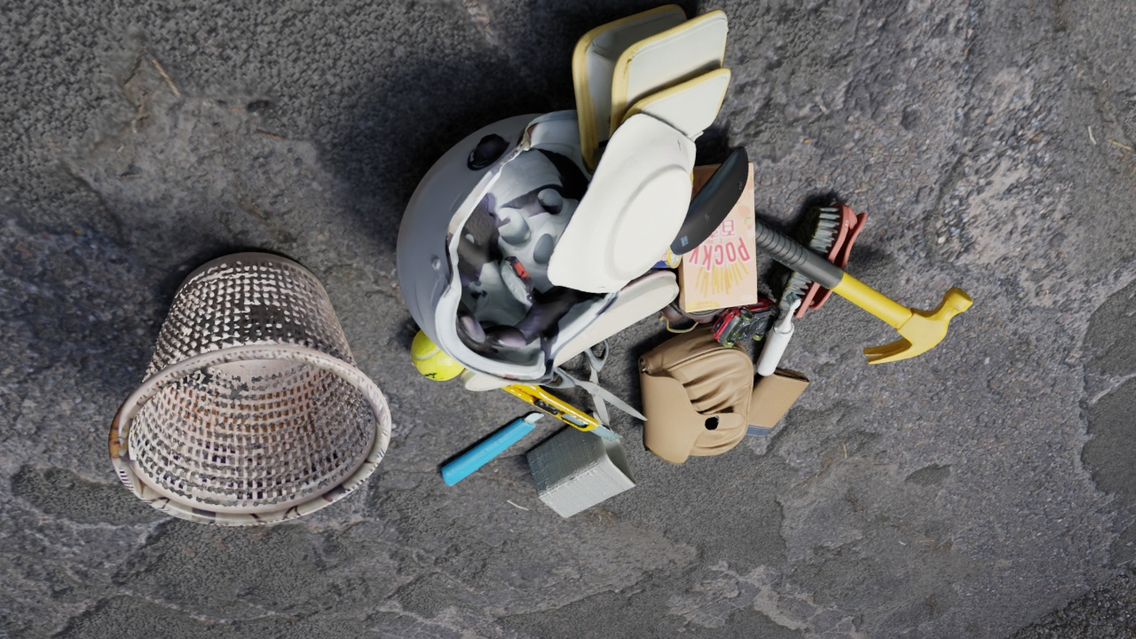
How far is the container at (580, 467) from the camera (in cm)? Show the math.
Opposite edges: (534, 487), (623, 447)
True size across the view ≈ 13.2 cm
Apparent size = √((623 - 534)² + (487 - 447)²) = 98 px
Focal length ≈ 810 px
Depth = focal length · true size / apparent size = 810 · 13.2 / 98 = 109.1 cm
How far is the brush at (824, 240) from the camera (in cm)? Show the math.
Opposite edges: (845, 204), (795, 318)
True size across the view ≈ 15.0 cm
Apparent size = √((845 - 795)² + (318 - 204)²) = 124 px
Depth = focal length · true size / apparent size = 810 · 15.0 / 124 = 98.0 cm
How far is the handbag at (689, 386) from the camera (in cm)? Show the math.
Opposite edges: (701, 326), (701, 456)
True size across the view ≈ 17.0 cm
Apparent size = 456 - 326 = 130 px
Depth = focal length · true size / apparent size = 810 · 17.0 / 130 = 105.9 cm
